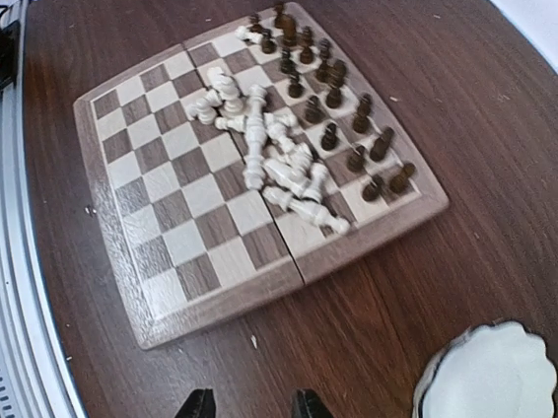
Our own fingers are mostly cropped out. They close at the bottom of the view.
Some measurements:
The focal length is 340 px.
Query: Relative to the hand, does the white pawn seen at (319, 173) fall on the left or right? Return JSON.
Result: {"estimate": "right"}
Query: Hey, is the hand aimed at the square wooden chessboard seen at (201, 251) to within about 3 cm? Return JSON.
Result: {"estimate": false}
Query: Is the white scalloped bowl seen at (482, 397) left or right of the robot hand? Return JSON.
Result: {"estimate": "right"}
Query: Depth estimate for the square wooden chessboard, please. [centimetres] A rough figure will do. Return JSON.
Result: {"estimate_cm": 26}
